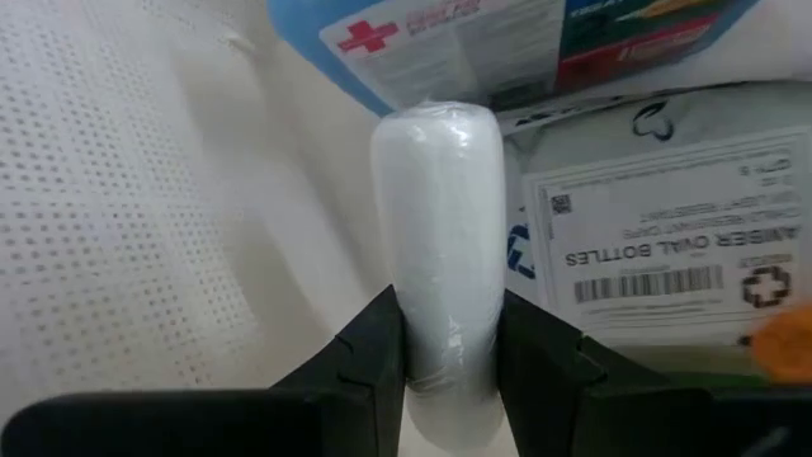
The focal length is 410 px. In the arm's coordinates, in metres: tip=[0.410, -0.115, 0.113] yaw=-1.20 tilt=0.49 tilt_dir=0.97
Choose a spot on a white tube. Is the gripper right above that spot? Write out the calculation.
White tube: pixel (440, 241)
Going straight down, the gripper lands at: (453, 298)
Offset right in the picture: about 0.004 m
Offset up in the picture: about 0.015 m
Picture right, in the arm's axes = (cos(yaw), sin(yaw)) = (cos(-1.20), sin(-1.20)) = (0.362, -0.932)
Picture up, in the arm's axes = (-sin(yaw), cos(yaw)) = (0.932, 0.362)
Move = offset right * picture right + offset up * picture up = 0.004 * (0.362, -0.932) + 0.015 * (0.932, 0.362) = (0.015, 0.002) m
Target = tip + move = (0.410, -0.115) + (0.015, 0.002) = (0.425, -0.113) m
Distance to move = sqrt(0.015^2 + 0.002^2) = 0.015 m
Lined up (within 0.02 m)? 0.015 < 0.02, so yes
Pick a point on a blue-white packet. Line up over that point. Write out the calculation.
Blue-white packet: pixel (508, 39)
Going straight down, the gripper lands at: (453, 298)
Offset right in the picture: about 0.013 m
Offset up in the picture: about 0.083 m
Picture right, in the arm's axes = (cos(yaw), sin(yaw)) = (cos(-1.20), sin(-1.20)) = (0.362, -0.932)
Picture up, in the arm's axes = (-sin(yaw), cos(yaw)) = (0.932, 0.362)
Move = offset right * picture right + offset up * picture up = 0.013 * (0.362, -0.932) + 0.083 * (0.932, 0.362) = (0.082, 0.018) m
Target = tip + move = (0.410, -0.115) + (0.082, 0.018) = (0.492, -0.097) m
Distance to move = sqrt(0.082^2 + 0.018^2) = 0.084 m
Lined up before moving (within 0.02 m)? 0.084 >= 0.02, so no
